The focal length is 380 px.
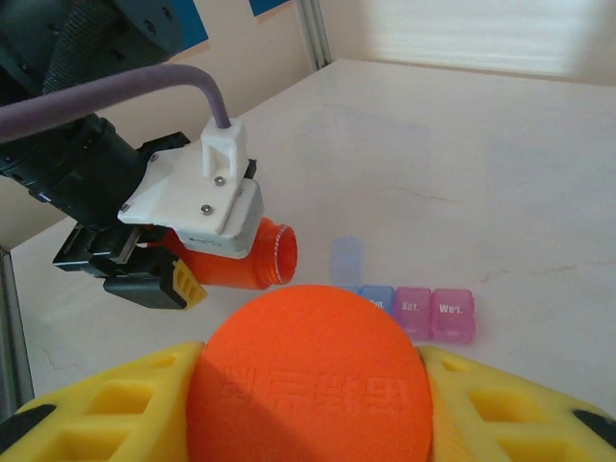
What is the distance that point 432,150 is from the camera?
467 mm

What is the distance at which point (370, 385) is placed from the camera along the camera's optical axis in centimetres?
7.4

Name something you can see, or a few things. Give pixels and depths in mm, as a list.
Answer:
- cap (308,375): 75 mm
- containers (414,312): 280 mm

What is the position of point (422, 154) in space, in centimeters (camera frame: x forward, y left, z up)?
(46.7, -14.3, 9.5)

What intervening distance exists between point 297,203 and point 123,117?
40.8cm

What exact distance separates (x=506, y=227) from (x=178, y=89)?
61.4cm

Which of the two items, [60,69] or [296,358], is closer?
[296,358]

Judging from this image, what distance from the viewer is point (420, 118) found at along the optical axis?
1.744 ft

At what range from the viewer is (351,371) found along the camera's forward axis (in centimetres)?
7.6

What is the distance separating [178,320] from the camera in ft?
1.213

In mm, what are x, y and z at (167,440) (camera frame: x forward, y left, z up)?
(62, 23, -35)

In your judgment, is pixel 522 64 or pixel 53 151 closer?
pixel 53 151

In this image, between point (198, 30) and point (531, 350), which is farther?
point (198, 30)

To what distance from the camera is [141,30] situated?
155 mm

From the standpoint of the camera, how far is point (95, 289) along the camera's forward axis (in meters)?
0.442

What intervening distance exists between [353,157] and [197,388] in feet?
1.492

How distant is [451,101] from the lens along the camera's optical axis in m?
0.544

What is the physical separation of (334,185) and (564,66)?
361mm
